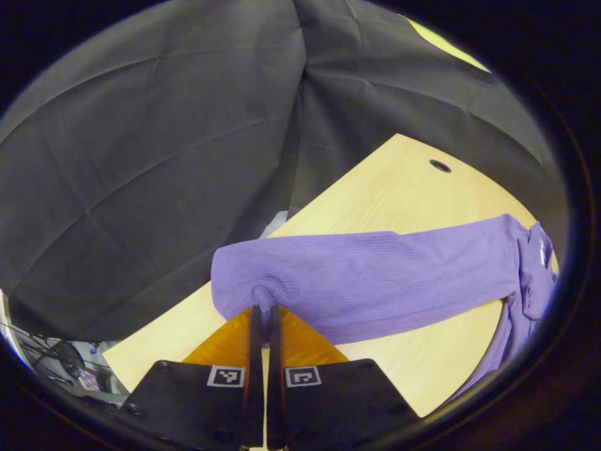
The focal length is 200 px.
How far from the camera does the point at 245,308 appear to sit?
143mm

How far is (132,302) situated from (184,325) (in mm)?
800

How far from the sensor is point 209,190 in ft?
2.22

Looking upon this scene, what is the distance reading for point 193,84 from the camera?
403 mm

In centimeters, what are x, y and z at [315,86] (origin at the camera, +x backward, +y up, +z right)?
(-69.2, 70.0, 10.2)

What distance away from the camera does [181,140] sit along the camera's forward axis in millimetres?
495

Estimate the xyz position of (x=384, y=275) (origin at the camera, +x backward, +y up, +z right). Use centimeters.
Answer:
(-17.7, -5.3, 8.2)

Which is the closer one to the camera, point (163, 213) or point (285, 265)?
point (285, 265)

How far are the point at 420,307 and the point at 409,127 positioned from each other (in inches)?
26.81

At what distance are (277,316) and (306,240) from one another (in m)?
0.09

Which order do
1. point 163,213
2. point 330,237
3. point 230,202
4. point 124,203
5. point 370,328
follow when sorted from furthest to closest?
point 230,202 > point 163,213 > point 124,203 > point 330,237 > point 370,328

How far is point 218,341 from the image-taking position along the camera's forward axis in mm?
88

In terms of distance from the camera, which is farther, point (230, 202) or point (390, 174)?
point (230, 202)

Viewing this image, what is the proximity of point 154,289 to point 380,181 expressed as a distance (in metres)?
0.92

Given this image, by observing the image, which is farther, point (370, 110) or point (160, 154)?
point (370, 110)

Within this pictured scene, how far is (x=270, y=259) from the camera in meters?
0.18

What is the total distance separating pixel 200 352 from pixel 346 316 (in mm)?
117

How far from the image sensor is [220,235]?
836 millimetres

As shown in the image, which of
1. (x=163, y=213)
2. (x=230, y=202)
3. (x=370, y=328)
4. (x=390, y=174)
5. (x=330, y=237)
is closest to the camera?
(x=370, y=328)

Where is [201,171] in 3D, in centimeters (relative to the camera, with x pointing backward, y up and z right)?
(-61.0, 21.9, -33.7)

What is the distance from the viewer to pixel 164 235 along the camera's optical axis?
0.60 meters

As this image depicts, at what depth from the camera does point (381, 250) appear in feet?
0.65

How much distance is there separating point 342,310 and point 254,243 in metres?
0.11
